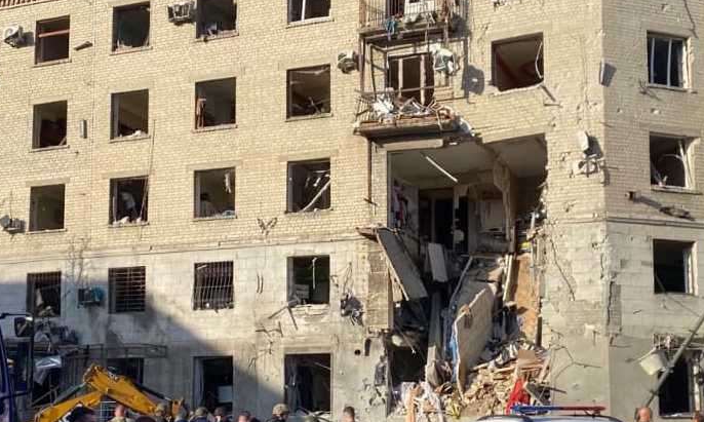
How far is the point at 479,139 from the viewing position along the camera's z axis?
90.5 ft

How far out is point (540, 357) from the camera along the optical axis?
25993 millimetres

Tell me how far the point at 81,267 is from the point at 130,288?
5.65ft

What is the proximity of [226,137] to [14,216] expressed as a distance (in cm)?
757

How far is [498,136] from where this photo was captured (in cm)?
2738

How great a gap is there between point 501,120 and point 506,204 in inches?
126

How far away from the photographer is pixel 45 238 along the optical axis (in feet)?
107

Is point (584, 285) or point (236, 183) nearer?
point (584, 285)

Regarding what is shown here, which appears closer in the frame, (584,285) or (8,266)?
(584,285)

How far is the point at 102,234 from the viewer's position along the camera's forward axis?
104 feet

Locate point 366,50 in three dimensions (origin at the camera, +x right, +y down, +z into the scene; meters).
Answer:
(0.43, -4.53, 29.31)

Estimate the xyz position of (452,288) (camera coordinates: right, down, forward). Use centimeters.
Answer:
(291, 224, 2995)

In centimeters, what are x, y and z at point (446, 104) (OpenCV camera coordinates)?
(259, -291, 2806)

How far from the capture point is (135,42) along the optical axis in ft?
113

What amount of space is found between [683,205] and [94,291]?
17.0 metres

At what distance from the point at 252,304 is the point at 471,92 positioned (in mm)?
8487

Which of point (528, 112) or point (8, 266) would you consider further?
point (8, 266)

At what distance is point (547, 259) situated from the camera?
26447 millimetres

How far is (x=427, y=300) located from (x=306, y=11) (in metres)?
9.32

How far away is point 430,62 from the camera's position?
28766 mm

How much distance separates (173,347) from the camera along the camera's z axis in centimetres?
3007
